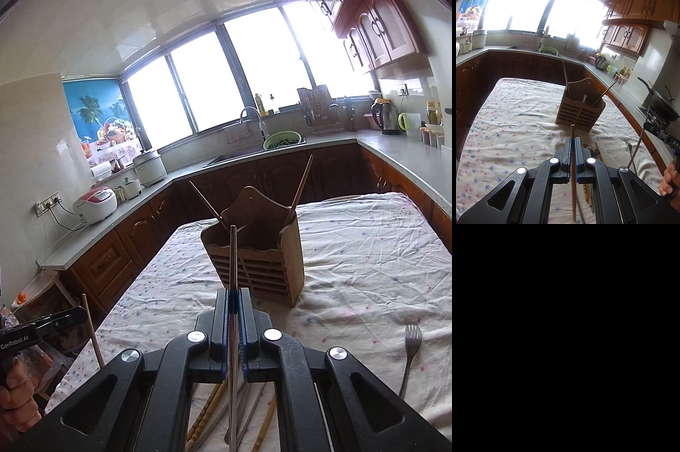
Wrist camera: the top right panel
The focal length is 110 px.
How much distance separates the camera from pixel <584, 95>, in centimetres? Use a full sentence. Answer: The range from the camera to pixel <584, 95> is 36.0 centimetres.
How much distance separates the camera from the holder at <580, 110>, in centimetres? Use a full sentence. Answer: The range from the camera to the holder at <580, 110> is 35.9 centimetres.
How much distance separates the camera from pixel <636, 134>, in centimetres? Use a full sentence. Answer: The range from the camera to pixel <636, 134> is 51.0 centimetres.
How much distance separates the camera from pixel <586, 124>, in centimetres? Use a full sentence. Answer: The range from the camera to pixel <586, 124> is 39.4 centimetres.
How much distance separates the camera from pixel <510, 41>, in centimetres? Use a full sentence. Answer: The range from the camera to pixel <510, 41> is 137.4 centimetres.
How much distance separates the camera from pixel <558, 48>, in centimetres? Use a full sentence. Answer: The range from the camera to pixel <558, 48> is 163.3 centimetres.
